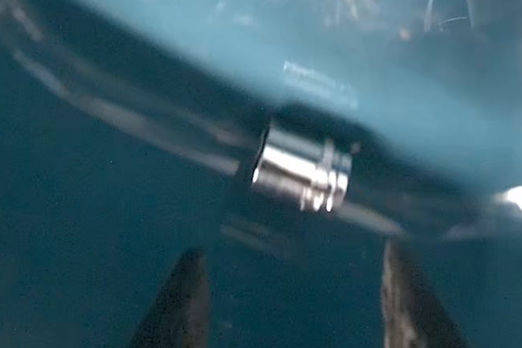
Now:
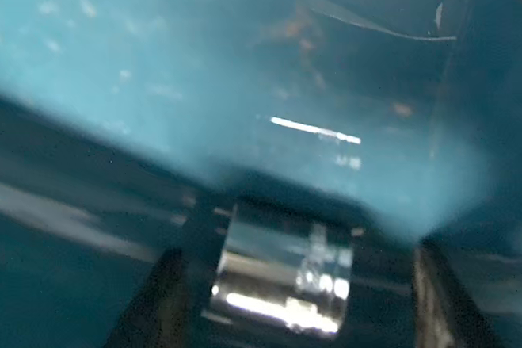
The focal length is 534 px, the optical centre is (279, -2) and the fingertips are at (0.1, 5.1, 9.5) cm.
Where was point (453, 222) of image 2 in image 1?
[422, 146]
